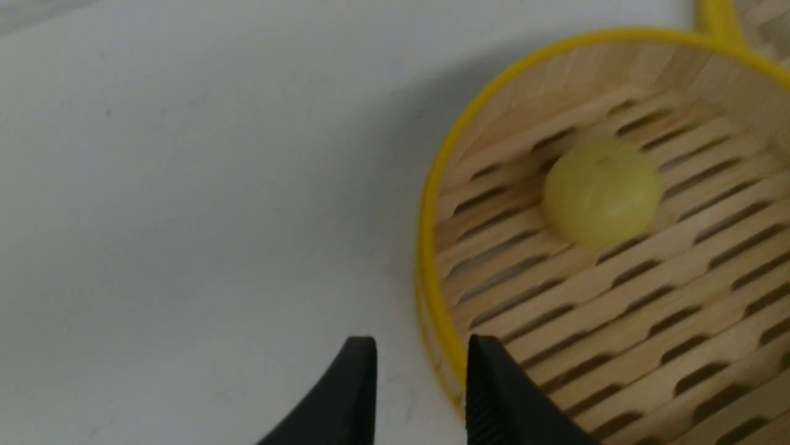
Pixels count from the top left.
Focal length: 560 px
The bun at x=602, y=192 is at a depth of 27.6 cm.
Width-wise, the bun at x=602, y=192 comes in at 5.6 cm.
